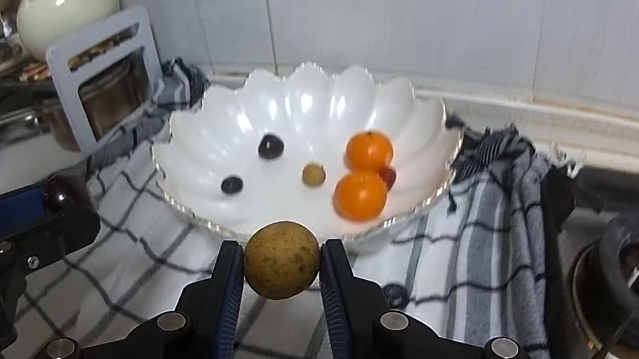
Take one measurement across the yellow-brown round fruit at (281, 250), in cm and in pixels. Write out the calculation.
True size: about 2.6 cm
Opposite edges: (281, 221), (281, 299)
Size in pixels = 299 - 221 = 78 px
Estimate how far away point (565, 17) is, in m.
0.311
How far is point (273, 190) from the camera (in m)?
0.366
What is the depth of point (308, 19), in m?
0.445
